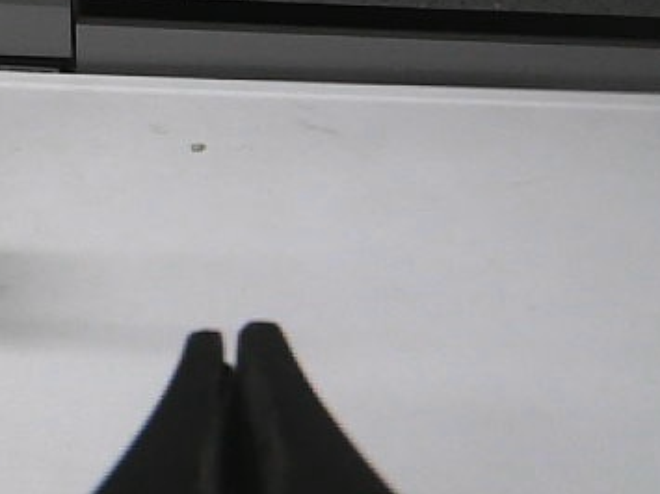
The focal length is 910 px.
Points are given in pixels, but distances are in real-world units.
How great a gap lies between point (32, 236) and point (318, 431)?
35.9 centimetres

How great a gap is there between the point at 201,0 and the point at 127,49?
0.189 feet

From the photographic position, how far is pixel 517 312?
1.353ft

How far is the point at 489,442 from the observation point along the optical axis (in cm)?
34.8

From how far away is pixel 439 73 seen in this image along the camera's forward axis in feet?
1.982

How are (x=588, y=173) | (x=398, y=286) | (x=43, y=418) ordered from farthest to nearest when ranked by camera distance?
1. (x=588, y=173)
2. (x=398, y=286)
3. (x=43, y=418)

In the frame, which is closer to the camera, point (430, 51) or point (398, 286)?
point (398, 286)

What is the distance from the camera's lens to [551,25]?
60.4cm

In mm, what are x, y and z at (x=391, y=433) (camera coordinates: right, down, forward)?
(21, 67, 346)

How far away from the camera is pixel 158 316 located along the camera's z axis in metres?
0.385

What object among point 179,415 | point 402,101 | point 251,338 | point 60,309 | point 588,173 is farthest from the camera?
point 402,101

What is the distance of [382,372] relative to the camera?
37.2 centimetres

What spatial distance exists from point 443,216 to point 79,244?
18.1 cm

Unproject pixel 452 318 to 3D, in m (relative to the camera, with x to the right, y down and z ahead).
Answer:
(0.052, 0.030, 0.404)

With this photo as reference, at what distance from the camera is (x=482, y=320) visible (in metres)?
0.405

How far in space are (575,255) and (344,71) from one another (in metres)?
0.213

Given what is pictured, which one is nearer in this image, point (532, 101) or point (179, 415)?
point (179, 415)

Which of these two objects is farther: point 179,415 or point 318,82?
point 318,82

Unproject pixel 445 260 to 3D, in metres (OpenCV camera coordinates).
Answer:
(0.053, 0.006, 0.439)

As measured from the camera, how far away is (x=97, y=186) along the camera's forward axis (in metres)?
0.463

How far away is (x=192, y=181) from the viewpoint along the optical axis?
1.564 feet

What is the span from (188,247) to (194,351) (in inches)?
12.60

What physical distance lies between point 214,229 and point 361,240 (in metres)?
0.071
